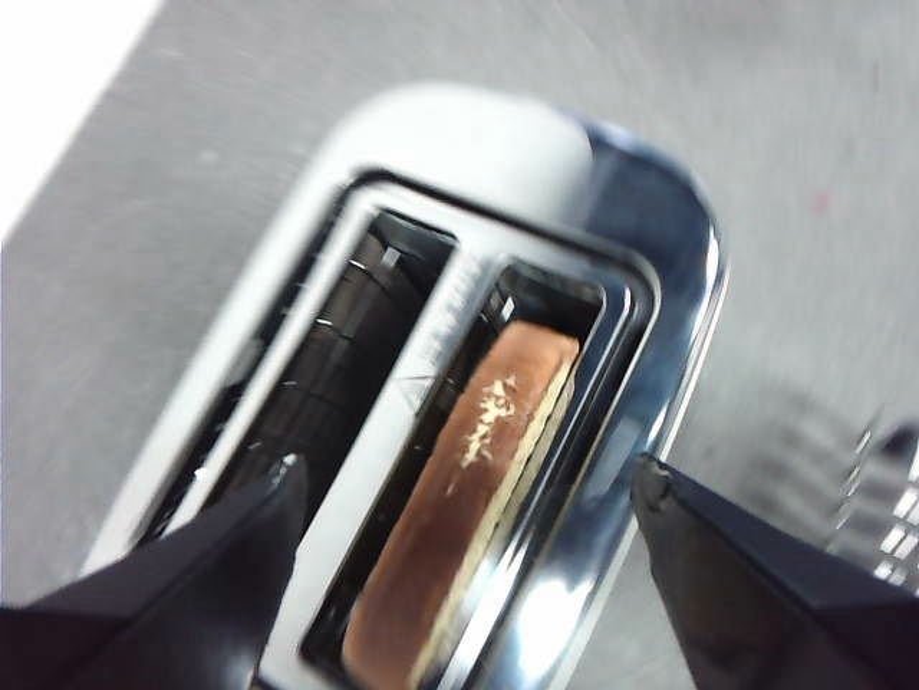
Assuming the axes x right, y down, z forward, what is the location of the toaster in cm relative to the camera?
(-0.5, -4.7, 22.8)

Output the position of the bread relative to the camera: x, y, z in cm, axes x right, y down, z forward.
(-1.2, 5.5, 15.1)

